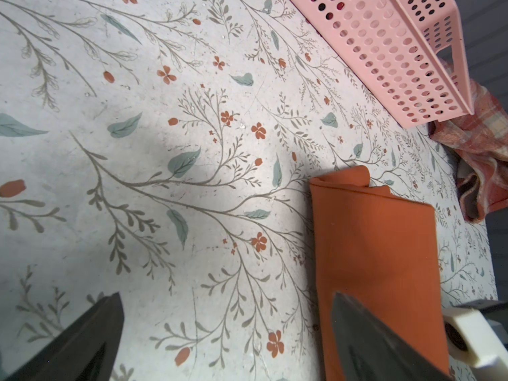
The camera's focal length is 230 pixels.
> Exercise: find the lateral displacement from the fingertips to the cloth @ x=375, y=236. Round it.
5 inches right
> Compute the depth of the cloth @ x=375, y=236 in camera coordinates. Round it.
7 inches
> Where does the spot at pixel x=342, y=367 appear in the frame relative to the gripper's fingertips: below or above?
below
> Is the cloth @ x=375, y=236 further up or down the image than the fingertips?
up
